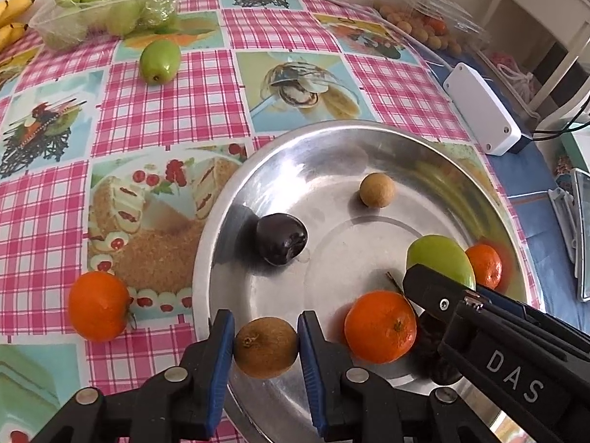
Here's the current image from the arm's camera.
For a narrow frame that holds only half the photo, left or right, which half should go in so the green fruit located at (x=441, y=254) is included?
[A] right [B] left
A

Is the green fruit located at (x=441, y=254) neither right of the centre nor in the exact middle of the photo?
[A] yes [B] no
B

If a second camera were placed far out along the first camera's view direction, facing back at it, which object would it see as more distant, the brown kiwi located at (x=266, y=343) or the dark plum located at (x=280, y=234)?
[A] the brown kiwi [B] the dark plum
A

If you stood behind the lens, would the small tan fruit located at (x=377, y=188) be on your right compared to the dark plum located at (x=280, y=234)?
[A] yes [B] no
A

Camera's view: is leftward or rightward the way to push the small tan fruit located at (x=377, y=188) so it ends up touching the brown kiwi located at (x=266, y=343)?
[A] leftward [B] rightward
A

